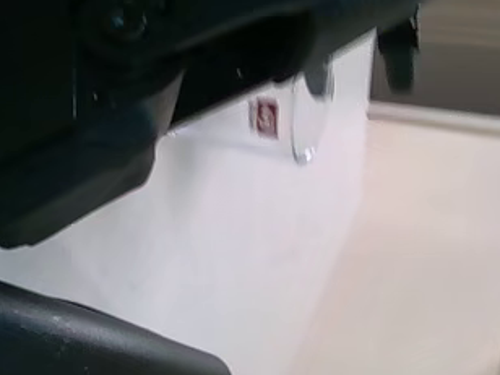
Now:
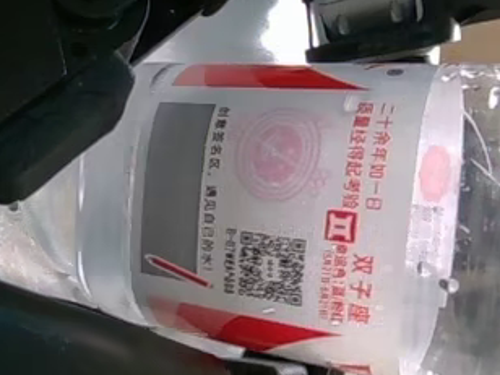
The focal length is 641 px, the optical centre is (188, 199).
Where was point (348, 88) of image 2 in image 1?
out of view
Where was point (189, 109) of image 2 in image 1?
out of view
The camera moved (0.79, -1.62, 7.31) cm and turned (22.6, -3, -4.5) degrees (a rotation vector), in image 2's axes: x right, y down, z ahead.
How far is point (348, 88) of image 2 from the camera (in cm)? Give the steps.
Match in image 1: out of view, so can't triangulate
Estimated depth ≈ 9.8 cm
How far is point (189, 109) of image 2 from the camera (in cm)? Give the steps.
Match in image 1: out of view, so can't triangulate
Estimated depth ≈ 10.7 cm
